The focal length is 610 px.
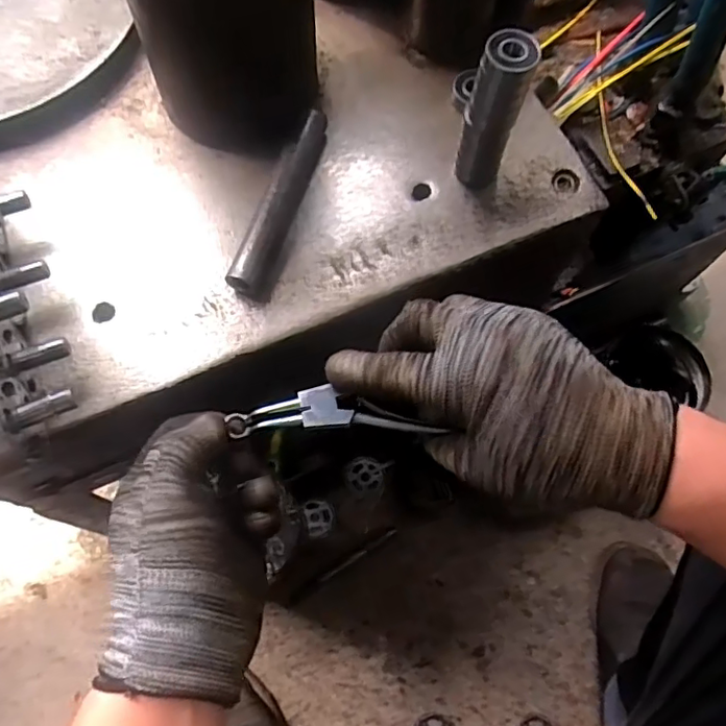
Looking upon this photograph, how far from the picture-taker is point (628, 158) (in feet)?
1.83

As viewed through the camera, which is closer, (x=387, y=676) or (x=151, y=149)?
(x=151, y=149)

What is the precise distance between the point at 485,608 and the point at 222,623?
1.946ft

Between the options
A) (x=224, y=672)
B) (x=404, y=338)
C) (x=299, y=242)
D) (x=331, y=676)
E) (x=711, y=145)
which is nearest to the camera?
(x=224, y=672)

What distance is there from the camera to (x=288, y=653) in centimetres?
71.3

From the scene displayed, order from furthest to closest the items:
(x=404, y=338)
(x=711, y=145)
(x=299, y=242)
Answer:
(x=711, y=145)
(x=299, y=242)
(x=404, y=338)

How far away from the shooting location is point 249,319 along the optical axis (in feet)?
1.27

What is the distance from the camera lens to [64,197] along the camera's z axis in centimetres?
42.0

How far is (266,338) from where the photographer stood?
38.4cm

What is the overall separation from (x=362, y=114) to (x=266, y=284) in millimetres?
160

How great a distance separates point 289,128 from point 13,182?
0.19m

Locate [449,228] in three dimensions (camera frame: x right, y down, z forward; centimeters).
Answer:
(5.9, -9.2, 41.9)

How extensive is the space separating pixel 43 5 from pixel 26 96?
0.09 meters

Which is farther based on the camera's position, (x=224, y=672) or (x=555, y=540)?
(x=555, y=540)

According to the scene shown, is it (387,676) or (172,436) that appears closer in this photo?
(172,436)

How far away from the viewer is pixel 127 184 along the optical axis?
42.7cm

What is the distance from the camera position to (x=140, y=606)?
274 millimetres

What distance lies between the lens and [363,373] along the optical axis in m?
0.32

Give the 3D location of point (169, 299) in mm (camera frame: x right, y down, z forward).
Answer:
(-124, -41, 395)

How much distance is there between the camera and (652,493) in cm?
28.5

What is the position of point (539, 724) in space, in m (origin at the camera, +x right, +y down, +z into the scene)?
(0.201, 0.410, 0.697)

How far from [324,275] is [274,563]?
348 mm

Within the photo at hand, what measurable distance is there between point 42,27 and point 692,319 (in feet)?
2.82
